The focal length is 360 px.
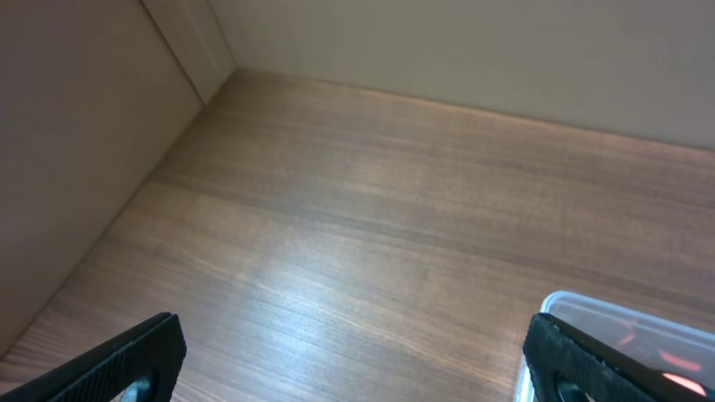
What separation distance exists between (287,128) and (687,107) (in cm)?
54.5

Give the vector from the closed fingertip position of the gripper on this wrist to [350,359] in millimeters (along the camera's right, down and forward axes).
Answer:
(-8, 139, 303)

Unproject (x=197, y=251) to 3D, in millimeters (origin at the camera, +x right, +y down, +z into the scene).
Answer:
(-221, 68, 496)

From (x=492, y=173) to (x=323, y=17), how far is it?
0.334m

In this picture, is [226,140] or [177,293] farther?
[226,140]

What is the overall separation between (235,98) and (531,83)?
0.487 m

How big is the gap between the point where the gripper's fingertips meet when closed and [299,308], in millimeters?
360

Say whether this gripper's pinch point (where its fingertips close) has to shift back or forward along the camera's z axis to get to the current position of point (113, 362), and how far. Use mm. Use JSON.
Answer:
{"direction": "back", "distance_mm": 27}

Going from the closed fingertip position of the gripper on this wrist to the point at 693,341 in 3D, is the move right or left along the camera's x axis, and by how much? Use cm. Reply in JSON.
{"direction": "right", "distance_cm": 27.1}

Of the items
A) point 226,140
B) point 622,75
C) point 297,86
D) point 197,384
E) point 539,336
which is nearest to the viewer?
point 539,336

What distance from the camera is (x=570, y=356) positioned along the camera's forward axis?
7.7 cm

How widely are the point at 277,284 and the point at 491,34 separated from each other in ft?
1.370

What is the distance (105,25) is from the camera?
45.3cm

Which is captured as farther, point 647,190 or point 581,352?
point 647,190

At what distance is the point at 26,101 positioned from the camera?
399 millimetres

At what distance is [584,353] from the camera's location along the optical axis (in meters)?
0.072

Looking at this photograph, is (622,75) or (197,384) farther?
(622,75)

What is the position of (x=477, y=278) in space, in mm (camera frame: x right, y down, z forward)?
(141, 90, 427)

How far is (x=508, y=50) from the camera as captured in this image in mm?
469

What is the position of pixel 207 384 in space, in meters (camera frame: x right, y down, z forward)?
(-0.169, 0.205, 0.403)

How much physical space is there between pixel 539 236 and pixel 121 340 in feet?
1.505

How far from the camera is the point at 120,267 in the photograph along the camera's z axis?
0.498 m

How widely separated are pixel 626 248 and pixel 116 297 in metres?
0.640

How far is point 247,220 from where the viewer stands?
51.2cm

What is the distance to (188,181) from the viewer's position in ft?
1.853

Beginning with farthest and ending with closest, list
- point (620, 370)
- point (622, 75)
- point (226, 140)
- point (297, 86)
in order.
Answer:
point (297, 86) > point (226, 140) > point (622, 75) > point (620, 370)

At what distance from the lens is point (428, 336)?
15.74 inches
